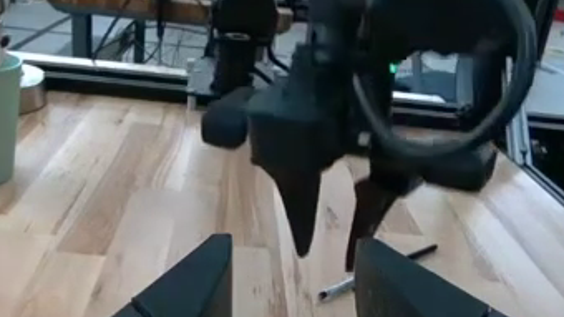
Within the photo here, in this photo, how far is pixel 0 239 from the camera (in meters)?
0.40

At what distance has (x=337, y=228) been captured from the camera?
0.48 metres

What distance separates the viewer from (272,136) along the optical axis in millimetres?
286

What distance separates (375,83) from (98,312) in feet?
0.74

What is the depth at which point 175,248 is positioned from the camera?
42.0 centimetres

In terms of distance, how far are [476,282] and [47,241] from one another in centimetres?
34.1

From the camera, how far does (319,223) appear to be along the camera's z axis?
1.608 feet

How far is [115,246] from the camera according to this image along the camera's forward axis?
0.41 m

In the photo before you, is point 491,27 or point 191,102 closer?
point 491,27

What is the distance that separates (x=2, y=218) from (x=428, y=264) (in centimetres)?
35.4

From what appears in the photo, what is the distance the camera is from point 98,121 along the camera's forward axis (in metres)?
0.65

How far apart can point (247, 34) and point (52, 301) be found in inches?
18.23

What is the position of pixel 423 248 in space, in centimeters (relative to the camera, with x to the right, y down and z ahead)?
(12.3, 7.9, 47.5)

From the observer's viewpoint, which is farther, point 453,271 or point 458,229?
point 458,229

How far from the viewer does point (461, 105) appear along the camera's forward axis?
82.9 centimetres

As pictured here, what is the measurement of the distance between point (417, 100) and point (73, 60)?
53.5 cm

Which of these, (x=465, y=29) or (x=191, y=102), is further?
(x=191, y=102)

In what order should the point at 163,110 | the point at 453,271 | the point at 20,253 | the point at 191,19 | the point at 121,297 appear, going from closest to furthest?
the point at 121,297
the point at 20,253
the point at 453,271
the point at 163,110
the point at 191,19

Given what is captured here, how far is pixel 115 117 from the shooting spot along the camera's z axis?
0.68m

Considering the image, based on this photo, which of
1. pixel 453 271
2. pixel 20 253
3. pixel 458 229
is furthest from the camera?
pixel 458 229

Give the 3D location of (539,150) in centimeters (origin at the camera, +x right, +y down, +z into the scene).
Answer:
(38.3, -1.2, 82.3)

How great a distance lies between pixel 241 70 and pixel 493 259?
41.2 centimetres

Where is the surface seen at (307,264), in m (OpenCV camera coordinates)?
(0.020, 0.084, 0.426)
